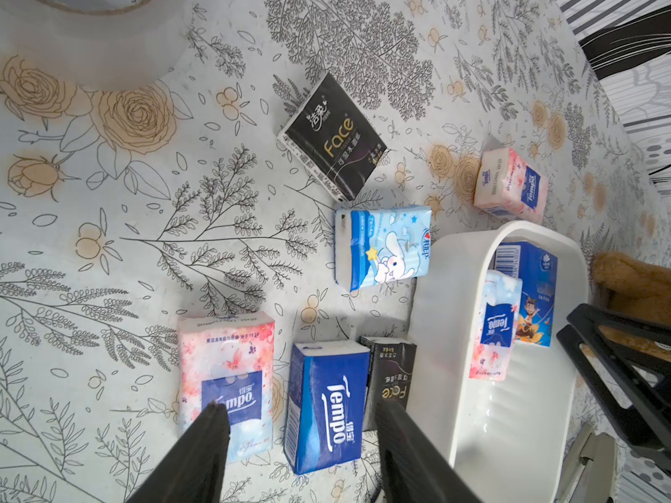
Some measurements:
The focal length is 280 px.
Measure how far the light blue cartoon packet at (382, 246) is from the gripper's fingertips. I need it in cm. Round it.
About 13 centimetres.
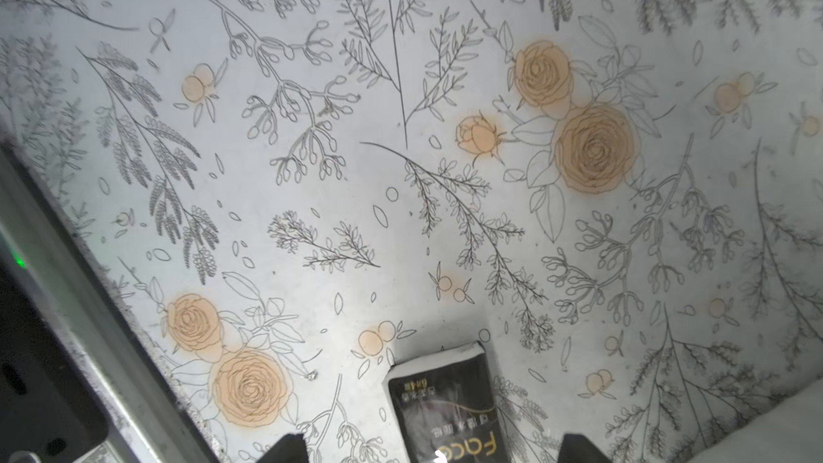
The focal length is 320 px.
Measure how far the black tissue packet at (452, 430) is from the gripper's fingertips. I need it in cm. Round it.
About 5 centimetres.
